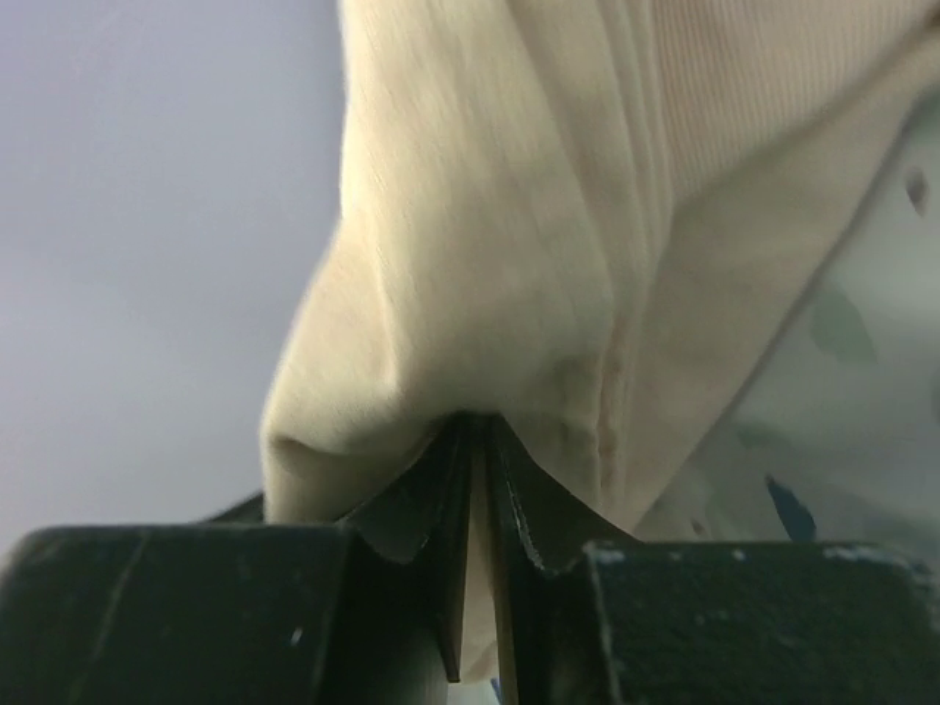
Query: From the tips of the fingers, how far is it to the cloth at (598, 191) (m)? Roughly is fine. Reply in plain English.
Result: Distance is 0.07 m.
